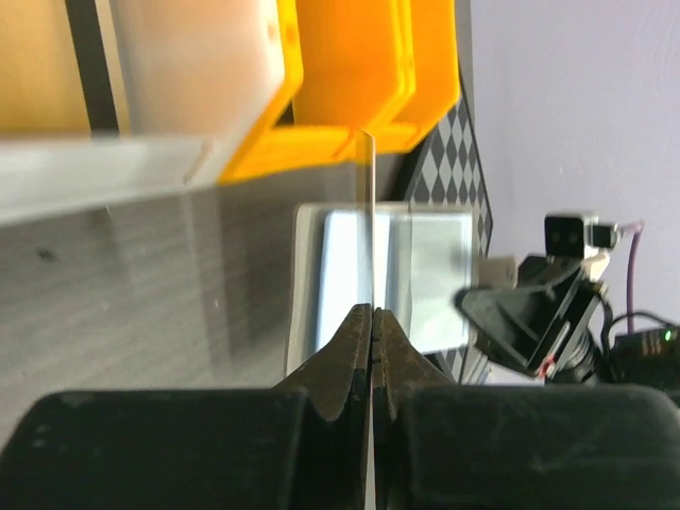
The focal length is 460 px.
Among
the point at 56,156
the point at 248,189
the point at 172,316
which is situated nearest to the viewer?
the point at 56,156

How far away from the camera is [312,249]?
0.25 m

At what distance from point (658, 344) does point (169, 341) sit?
0.37 metres

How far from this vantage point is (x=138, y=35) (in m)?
0.20

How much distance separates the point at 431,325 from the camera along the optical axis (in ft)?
1.02

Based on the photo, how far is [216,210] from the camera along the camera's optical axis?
0.26 m

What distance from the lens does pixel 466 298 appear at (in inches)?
12.56

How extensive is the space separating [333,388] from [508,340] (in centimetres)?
29.6

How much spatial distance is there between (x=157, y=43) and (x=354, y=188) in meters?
0.22

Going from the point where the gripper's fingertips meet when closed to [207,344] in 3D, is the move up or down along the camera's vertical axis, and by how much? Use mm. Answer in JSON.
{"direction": "down", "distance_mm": 30}

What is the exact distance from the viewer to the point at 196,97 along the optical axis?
190 millimetres

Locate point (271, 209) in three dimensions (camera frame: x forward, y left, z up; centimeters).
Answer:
(29.8, 4.3, 2.9)

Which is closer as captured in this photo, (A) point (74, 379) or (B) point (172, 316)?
(A) point (74, 379)

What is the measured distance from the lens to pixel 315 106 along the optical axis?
0.30 metres

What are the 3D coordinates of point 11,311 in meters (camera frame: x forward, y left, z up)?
(0.175, 0.119, -0.021)

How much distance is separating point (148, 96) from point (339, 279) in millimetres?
128

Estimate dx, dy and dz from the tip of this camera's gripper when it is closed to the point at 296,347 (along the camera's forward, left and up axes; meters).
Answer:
(0.103, 0.032, -0.032)

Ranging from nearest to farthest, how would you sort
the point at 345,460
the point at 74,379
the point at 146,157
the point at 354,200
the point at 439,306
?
1. the point at 345,460
2. the point at 146,157
3. the point at 74,379
4. the point at 439,306
5. the point at 354,200

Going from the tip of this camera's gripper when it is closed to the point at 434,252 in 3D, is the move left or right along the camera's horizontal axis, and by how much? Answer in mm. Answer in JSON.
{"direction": "right", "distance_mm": 55}

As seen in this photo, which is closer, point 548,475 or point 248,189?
point 548,475

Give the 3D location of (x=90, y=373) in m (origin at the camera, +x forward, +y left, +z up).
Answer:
(0.201, 0.104, -0.050)

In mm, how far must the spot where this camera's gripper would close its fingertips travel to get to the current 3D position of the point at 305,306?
105

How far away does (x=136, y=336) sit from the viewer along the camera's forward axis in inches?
8.61

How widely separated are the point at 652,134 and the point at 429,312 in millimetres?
540

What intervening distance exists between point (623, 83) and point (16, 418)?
75.2cm

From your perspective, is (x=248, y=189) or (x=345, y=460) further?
(x=248, y=189)

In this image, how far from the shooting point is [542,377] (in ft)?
1.10
